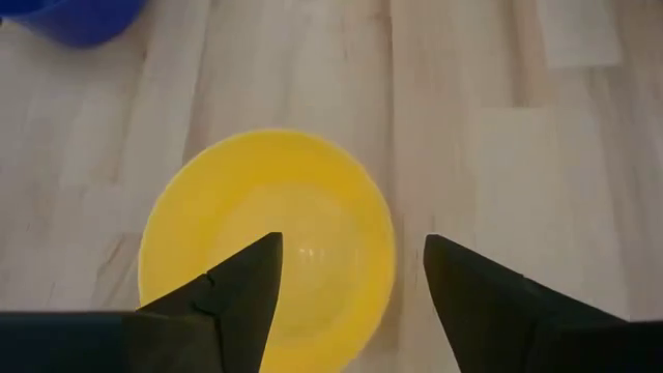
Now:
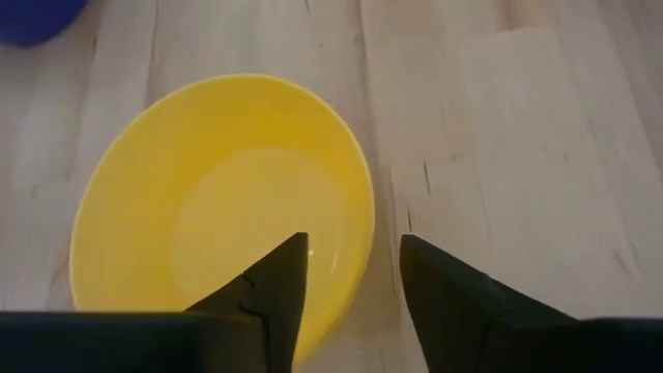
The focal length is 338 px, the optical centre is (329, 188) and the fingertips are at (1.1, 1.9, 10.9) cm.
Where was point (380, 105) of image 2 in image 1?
[401, 158]
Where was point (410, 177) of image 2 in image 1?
[421, 226]
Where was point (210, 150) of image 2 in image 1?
[253, 184]
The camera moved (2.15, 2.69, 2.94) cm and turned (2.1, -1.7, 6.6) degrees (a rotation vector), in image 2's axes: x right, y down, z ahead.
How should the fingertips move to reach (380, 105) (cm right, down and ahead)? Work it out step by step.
Same point in image 1: (401, 158)
Lens distortion: small
Corrected for the turn = (401, 158) rotated by (-2.1, 1.7, -6.6) degrees = (408, 162)
Shift in y = 162 − 105 = 57 px
Pixels from centre = 162 − 188 = -26 px
Depth = (focal length × move down − pixels from centre × move ahead) / shift = (338 × 2.69 − (-26) × 2.94) / 57 = (909.22 − (-76.44)) / 57 = 985.66 / 57 = 17.3 cm
Right of the camera = (x − centre x) × depth / focal length = (380 − 329) × 17.3 / 338 = 2.6 cm
Down from the camera = (y − centre y) × depth / focal length = (105 − 188) × 17.3 / 338 = -4.2 cm
From the fingertips = (right, down, depth) − fingertips = (2.6, -4.2, 17.3) − (1.1, 1.9, 10.9) = (1.5, -6.1, 6.4) cm
Between the fingers? no
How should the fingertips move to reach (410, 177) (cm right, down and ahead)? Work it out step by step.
Same point in image 1: (421, 226)
Lens distortion: small
Corrected for the turn = (421, 226) rotated by (-2.1, 1.7, -6.6) degrees = (437, 227)
Shift in y = 227 − 177 = 50 px
Pixels from centre = 227 − 188 = 39 px
Depth = (focal length × move down − pixels from centre × move ahead) / shift = (338 × 2.69 − 39 × 2.94) / 50 = (909.22 − 114.66) / 50 = 794.56 / 50 = 15.9 cm
Right of the camera = (x − centre x) × depth / focal length = (410 − 329) × 15.9 / 338 = 3.8 cm
Down from the camera = (y − centre y) × depth / focal length = (177 − 188) × 15.9 / 338 = -0.5 cm
From the fingertips = (right, down, depth) − fingertips = (3.8, -0.5, 15.9) − (1.1, 1.9, 10.9) = (2.7, -2.4, 5.0) cm
Between the fingers? no
